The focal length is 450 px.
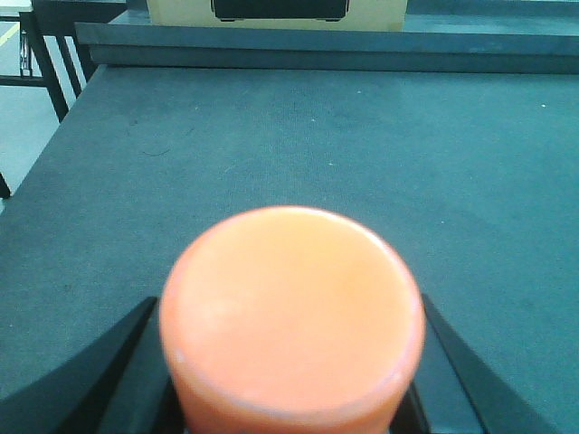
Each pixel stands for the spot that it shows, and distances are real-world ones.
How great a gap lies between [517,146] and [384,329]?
2.289 feet

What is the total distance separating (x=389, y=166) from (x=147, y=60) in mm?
474

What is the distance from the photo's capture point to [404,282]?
0.278 ft

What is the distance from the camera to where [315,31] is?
0.784 meters

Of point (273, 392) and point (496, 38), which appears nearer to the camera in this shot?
point (273, 392)

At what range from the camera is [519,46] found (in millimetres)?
801

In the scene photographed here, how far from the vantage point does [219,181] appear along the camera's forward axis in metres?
0.610

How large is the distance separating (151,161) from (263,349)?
0.600 meters

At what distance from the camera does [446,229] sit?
0.548 metres

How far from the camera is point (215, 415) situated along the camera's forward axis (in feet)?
0.231

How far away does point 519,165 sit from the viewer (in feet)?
2.110

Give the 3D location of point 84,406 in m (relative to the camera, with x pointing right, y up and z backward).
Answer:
(-0.030, -0.033, -0.070)

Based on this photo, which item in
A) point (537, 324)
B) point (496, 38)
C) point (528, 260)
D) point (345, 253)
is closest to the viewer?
point (345, 253)

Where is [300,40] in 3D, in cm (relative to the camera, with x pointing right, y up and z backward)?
(3.8, 27.3, -78.6)

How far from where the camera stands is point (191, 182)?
1.994 feet

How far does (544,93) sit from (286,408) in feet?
2.906

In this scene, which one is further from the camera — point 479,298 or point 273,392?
point 479,298

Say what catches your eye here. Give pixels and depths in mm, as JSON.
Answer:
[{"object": "smooth orange cylinder", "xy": [291, 308], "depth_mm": 79}]
